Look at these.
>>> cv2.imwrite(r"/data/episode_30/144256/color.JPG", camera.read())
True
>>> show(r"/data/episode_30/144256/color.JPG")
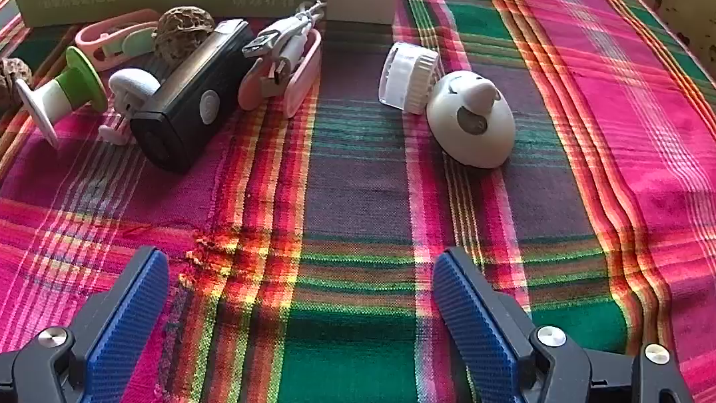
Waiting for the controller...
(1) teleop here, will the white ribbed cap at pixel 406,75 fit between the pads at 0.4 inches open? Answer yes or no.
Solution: no
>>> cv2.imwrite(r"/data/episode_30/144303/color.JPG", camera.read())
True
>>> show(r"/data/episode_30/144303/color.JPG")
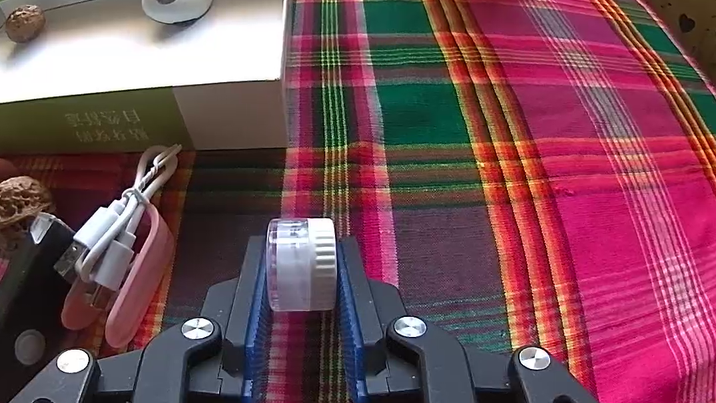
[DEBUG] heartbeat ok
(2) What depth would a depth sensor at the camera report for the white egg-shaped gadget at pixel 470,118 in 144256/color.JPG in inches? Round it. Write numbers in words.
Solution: six inches
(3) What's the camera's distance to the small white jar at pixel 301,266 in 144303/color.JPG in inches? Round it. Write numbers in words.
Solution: four inches
